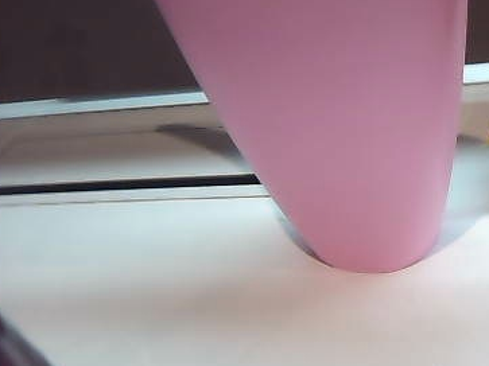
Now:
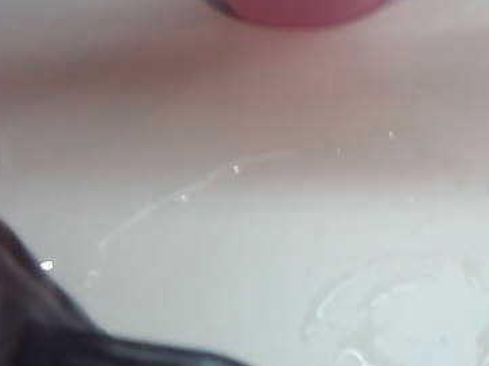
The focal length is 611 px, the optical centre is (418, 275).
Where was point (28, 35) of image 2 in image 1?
[156, 264]
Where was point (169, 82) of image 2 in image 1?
[270, 316]
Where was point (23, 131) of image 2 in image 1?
[161, 353]
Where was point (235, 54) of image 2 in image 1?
[319, 292]
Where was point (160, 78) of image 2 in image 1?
[264, 311]
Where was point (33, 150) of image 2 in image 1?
out of view
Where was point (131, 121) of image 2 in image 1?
[244, 350]
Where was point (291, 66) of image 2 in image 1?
[362, 305]
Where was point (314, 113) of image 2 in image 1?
[381, 349]
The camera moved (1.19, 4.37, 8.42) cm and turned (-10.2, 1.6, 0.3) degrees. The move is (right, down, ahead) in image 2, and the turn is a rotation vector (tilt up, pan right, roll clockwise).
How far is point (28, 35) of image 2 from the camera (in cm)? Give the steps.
Same point in image 1: (156, 264)
Lens distortion: small
Corrected for the turn = (156, 264) rotated by (10.2, -1.6, -0.3) degrees = (130, 154)
Parallax in y = 154 - 35 = 119 px
Pixels from centre = 154 - 275 = -121 px
Depth = (focal length * move down - pixels from centre * move ahead) / parallax = (611 * 4.37 - (-121) * 8.42) / 119 = (2670.07 - (-1018.82)) / 119 = 3688.89 / 119 = 31.0 cm
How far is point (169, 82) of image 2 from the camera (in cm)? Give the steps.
Same point in image 1: (270, 316)
Lens distortion: small
Corrected for the turn = (270, 316) rotated by (10.2, -1.6, -0.3) degrees = (251, 208)
Parallax in y = 208 - 82 = 126 px
Pixels from centre = 208 - 275 = -67 px
Depth = (focal length * move down - pixels from centre * move ahead) / parallax = (611 * 4.37 - (-67) * 8.42) / 126 = (2670.07 - (-564.14)) / 126 = 3234.21 / 126 = 25.7 cm
